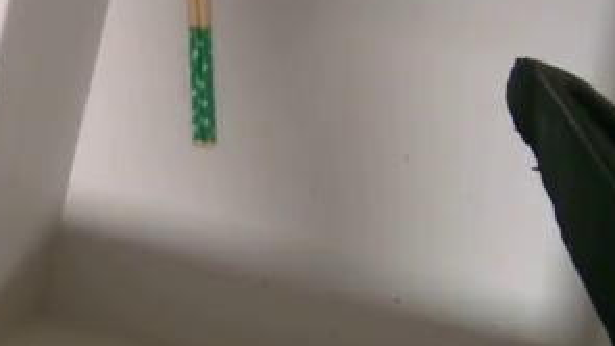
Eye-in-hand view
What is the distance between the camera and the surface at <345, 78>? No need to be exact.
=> 16 in
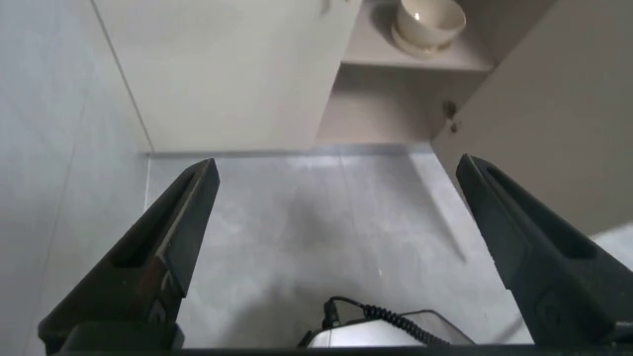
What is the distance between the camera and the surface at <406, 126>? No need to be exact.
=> 38 in
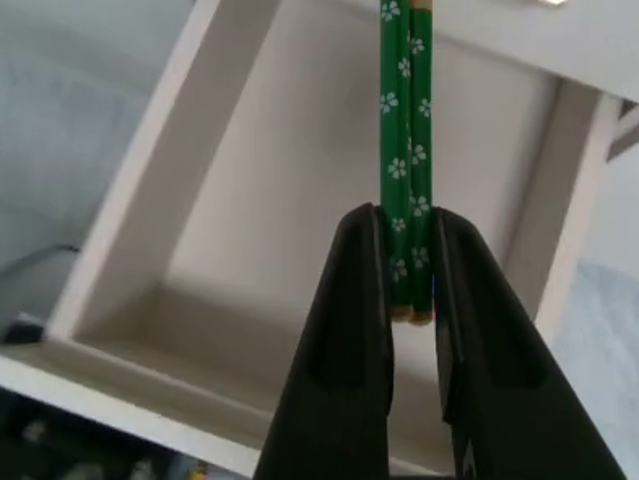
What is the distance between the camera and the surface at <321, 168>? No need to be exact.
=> 22 in
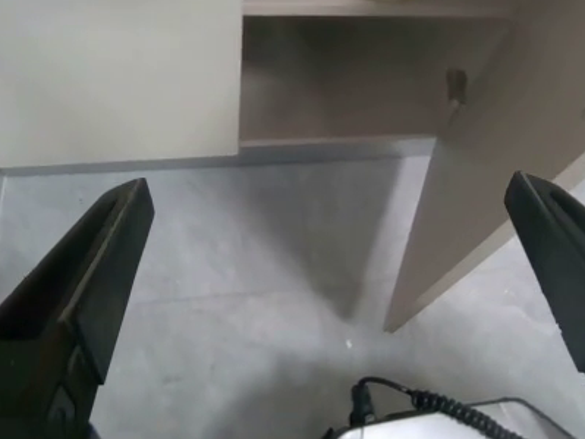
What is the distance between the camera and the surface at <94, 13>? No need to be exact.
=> 21 in
